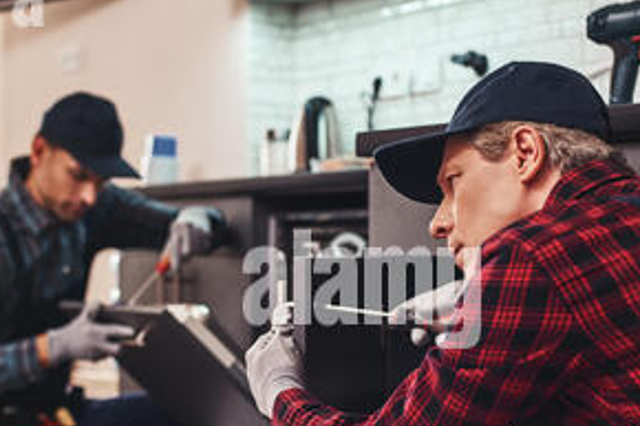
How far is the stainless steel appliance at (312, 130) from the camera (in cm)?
364.1
